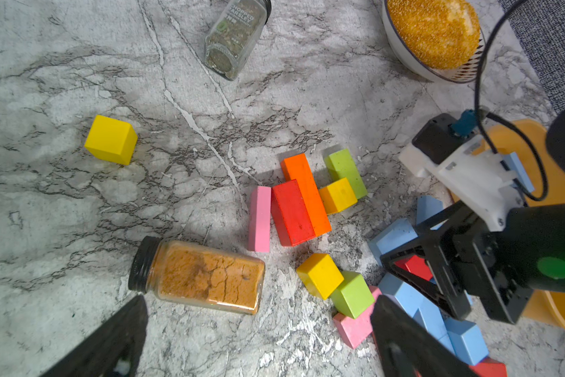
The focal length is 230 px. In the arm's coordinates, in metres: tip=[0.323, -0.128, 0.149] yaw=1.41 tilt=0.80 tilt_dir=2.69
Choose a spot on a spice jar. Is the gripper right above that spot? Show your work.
Spice jar: at (190, 274)
Where the gripper would land: (221, 278)
Error right in the image ≈ -0.024 m
Error up in the image ≈ 0.004 m
Image right, in the arm's axes = (cos(yaw), sin(yaw)) = (cos(1.41), sin(1.41)) = (0.160, 0.987)
Image up, in the arm's axes = (-sin(yaw), cos(yaw)) = (-0.987, 0.160)
Move = error right × image right + error up × image up = -0.024 × (0.160, 0.987) + 0.004 × (-0.987, 0.160) = (-0.008, -0.023) m
Target = tip + move = (0.323, -0.128) + (-0.008, -0.023) = (0.315, -0.151) m
Length of the move = √((-0.008)² + (-0.023)²) = 0.024 m
Lined up (within 0.02 m)? 0.024 ≥ 0.02, so no
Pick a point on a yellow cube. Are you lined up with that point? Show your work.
Yellow cube: at (111, 141)
Where the gripper would land: (221, 278)
Error right in the image ≈ -0.097 m
Error up in the image ≈ 0.106 m
Image right, in the arm's axes = (cos(yaw), sin(yaw)) = (cos(1.41), sin(1.41)) = (0.160, 0.987)
Image up, in the arm's axes = (-sin(yaw), cos(yaw)) = (-0.987, 0.160)
Move = error right × image right + error up × image up = -0.097 × (0.160, 0.987) + 0.106 × (-0.987, 0.160) = (-0.120, -0.079) m
Target = tip + move = (0.323, -0.128) + (-0.120, -0.079) = (0.203, -0.207) m
Length of the move = √((-0.120)² + (-0.079)²) = 0.144 m
Lined up (within 0.02 m)? 0.144 ≥ 0.02, so no
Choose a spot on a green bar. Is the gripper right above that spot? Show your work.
Green bar: at (340, 163)
Where the gripper would land: (221, 278)
Error right in the image ≈ 0.142 m
Error up in the image ≈ 0.112 m
Image right, in the arm's axes = (cos(yaw), sin(yaw)) = (cos(1.41), sin(1.41)) = (0.160, 0.987)
Image up, in the arm's axes = (-sin(yaw), cos(yaw)) = (-0.987, 0.160)
Move = error right × image right + error up × image up = 0.142 × (0.160, 0.987) + 0.112 × (-0.987, 0.160) = (-0.088, 0.158) m
Target = tip + move = (0.323, -0.128) + (-0.088, 0.158) = (0.235, 0.030) m
Length of the move = √((-0.088)² + 0.158²) = 0.181 m
Lined up (within 0.02 m)? 0.181 ≥ 0.02, so no
